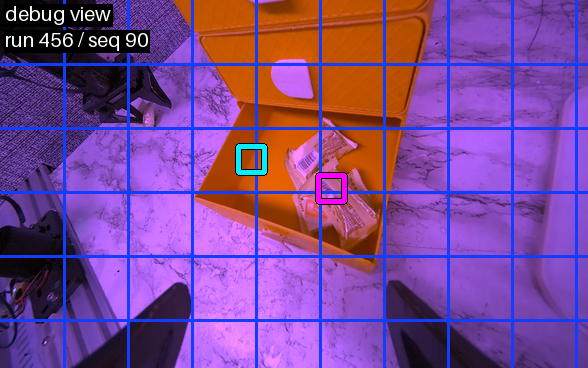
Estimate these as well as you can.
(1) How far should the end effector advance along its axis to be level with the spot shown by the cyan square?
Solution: 217 millimetres.
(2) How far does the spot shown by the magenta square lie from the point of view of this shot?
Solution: 202 millimetres.
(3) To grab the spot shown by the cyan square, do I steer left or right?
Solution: Left.
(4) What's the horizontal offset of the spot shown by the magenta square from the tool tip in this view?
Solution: 43 millimetres right.
